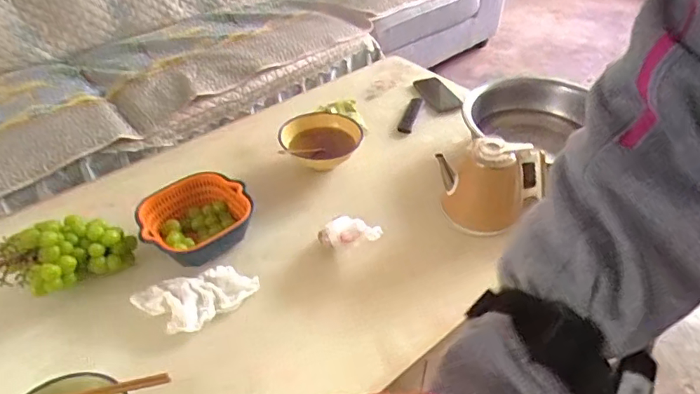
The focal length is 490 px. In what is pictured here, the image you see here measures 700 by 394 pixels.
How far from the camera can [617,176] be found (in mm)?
250

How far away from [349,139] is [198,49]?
0.76 metres

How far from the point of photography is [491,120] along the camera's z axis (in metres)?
1.12

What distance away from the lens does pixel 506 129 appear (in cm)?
113.3

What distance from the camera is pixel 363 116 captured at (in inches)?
46.08

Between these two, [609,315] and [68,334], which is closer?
[609,315]

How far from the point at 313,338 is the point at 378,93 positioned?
0.70 m

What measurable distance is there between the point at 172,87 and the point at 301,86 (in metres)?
0.42

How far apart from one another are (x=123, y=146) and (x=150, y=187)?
0.33m

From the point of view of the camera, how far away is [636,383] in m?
0.26

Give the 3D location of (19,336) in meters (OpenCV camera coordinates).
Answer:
(-0.522, 0.221, 0.767)

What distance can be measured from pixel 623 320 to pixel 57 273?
0.81 meters

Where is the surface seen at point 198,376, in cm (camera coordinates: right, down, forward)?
(-22.6, 26.8, 72.3)

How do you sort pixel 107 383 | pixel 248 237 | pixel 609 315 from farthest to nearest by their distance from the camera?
1. pixel 248 237
2. pixel 107 383
3. pixel 609 315

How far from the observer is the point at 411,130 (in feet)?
3.70

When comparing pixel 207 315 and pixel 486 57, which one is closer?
pixel 207 315

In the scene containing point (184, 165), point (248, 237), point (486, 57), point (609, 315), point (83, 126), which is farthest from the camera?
point (486, 57)

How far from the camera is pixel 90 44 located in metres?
1.75

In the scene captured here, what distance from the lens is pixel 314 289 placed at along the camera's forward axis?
0.82 metres

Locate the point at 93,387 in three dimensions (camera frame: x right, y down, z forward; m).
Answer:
(-0.334, 0.248, 0.631)

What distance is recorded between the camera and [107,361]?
0.74m

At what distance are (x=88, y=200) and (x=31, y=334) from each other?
1.286 ft

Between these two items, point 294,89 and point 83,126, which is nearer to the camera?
point 83,126
